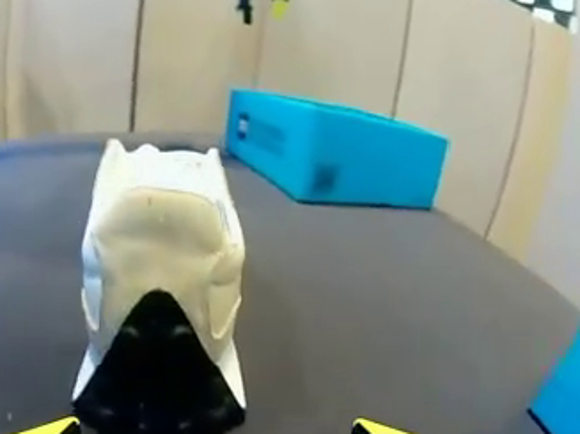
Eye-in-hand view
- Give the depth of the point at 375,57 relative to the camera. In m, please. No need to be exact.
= 1.98
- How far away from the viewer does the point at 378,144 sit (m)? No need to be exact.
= 0.58
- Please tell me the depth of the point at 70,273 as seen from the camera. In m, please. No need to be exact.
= 0.27
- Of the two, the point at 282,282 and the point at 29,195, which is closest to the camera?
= point at 282,282
